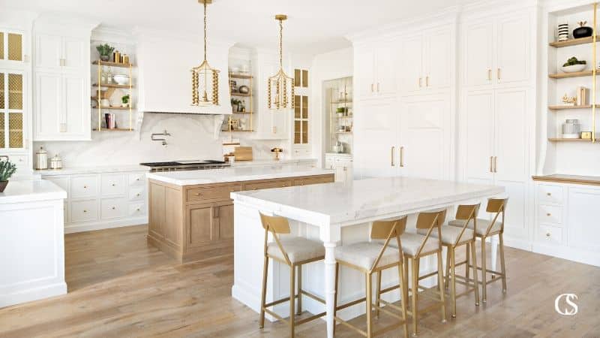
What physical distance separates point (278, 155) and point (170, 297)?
5.07 m

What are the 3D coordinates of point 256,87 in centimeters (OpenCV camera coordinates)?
(-78, -145, 809)

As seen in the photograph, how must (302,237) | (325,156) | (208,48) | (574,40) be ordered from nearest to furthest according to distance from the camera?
(302,237) → (574,40) → (208,48) → (325,156)

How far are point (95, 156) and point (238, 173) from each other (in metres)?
2.79

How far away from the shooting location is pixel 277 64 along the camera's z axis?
823cm

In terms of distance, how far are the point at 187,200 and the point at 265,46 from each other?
413 cm

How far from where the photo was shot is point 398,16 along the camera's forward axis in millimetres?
5988

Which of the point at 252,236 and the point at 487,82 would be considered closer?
the point at 252,236

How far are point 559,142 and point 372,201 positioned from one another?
11.0 feet

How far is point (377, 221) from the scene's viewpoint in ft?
8.78

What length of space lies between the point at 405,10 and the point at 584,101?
230cm

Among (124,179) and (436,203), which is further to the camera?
(124,179)

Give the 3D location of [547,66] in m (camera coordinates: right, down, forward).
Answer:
(2.76, -1.14, 5.04)

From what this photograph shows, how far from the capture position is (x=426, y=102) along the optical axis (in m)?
6.12

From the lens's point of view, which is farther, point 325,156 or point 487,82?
point 325,156

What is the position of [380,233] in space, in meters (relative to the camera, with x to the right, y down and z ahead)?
(0.47, 0.38, 2.65)

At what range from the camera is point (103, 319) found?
324 cm

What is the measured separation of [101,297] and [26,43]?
150 inches

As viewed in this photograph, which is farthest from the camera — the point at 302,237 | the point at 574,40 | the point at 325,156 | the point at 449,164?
the point at 325,156

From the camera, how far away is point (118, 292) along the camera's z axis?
12.5 feet

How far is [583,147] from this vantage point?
5086mm

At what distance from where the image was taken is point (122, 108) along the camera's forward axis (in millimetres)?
6727

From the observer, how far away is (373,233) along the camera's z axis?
8.69 feet
